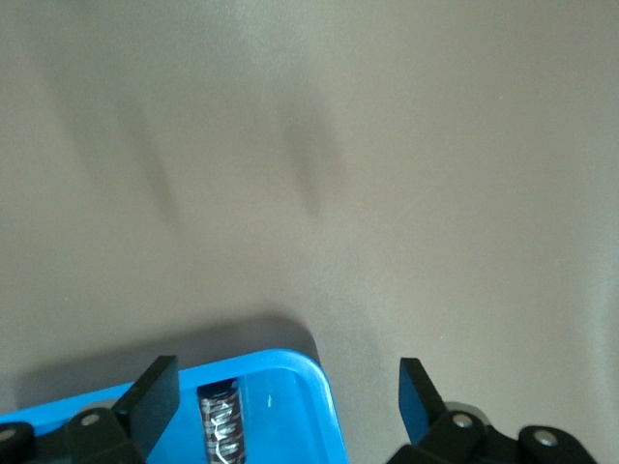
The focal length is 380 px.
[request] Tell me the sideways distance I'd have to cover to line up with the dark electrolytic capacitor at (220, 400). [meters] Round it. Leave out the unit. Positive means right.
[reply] -0.05
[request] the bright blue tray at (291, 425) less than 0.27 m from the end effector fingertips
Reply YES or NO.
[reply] YES
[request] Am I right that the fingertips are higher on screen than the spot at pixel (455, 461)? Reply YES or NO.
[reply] YES
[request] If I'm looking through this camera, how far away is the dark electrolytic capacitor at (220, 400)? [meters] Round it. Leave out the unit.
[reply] 0.25
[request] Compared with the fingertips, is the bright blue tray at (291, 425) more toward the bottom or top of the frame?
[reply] bottom
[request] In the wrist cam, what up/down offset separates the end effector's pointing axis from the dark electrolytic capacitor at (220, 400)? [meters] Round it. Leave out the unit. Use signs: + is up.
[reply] -0.06
